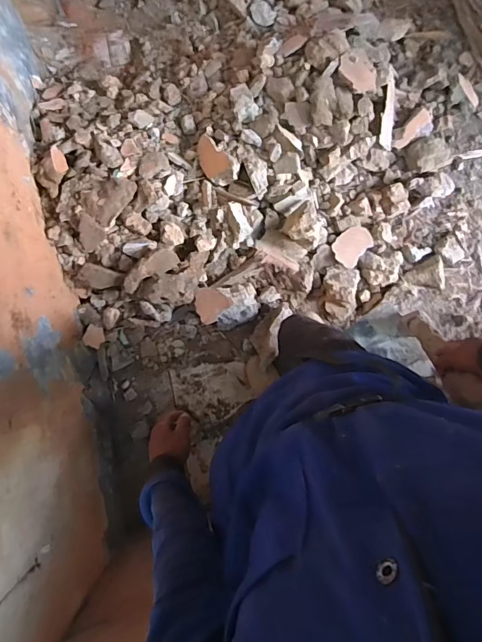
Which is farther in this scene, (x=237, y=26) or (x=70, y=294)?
(x=237, y=26)

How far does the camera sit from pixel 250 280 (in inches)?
58.03

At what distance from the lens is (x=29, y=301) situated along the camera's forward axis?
3.360ft

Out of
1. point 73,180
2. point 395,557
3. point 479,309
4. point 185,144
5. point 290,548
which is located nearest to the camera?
point 395,557

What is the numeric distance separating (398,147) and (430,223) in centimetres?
28.7

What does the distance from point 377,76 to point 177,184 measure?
2.345ft

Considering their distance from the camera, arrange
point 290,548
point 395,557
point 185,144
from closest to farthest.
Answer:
point 395,557
point 290,548
point 185,144

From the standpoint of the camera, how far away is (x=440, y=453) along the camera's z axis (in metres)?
0.309

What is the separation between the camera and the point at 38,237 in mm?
1160

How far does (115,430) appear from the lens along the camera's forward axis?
1.463 metres

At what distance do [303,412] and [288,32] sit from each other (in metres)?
1.401

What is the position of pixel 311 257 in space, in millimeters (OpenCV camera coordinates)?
(235, -228, 1478)

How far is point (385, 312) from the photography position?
45.00 inches

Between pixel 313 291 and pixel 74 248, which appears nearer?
pixel 74 248

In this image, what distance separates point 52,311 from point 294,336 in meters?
0.689

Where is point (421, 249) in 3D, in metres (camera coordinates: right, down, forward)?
(0.609, -0.255, 1.504)

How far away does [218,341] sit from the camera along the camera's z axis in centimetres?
147.6

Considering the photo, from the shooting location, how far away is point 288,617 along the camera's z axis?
0.823 ft

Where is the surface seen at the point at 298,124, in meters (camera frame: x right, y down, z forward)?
(0.180, -0.628, 1.308)

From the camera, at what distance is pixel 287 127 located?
52.22 inches

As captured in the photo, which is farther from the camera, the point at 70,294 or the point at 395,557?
the point at 70,294

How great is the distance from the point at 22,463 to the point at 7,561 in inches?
6.63

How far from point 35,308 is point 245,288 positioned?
25.45 inches
